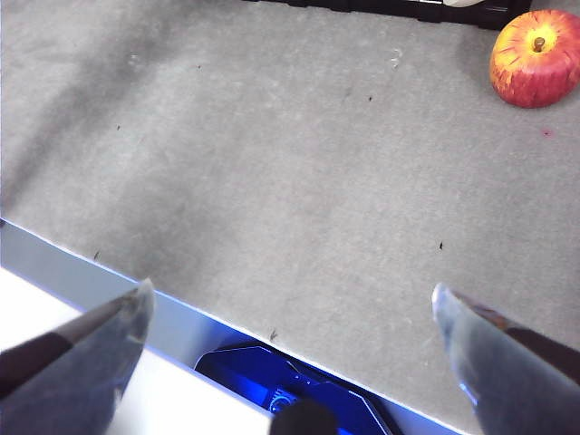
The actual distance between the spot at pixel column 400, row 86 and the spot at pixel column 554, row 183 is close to 17.2cm.
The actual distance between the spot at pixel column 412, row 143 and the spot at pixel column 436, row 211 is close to 7.4cm.
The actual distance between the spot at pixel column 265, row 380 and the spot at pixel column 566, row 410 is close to 101.2cm.
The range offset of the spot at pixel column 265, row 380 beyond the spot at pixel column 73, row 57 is 42.1cm.
